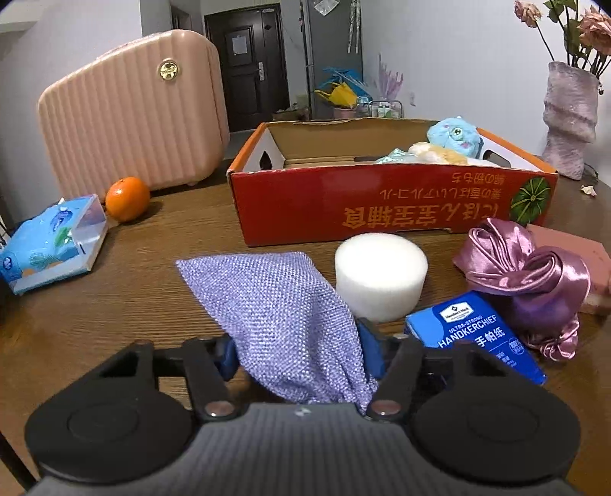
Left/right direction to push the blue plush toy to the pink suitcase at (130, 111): left.
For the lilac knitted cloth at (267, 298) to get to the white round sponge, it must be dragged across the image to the right.
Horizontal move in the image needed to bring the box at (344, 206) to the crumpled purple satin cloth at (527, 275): right.
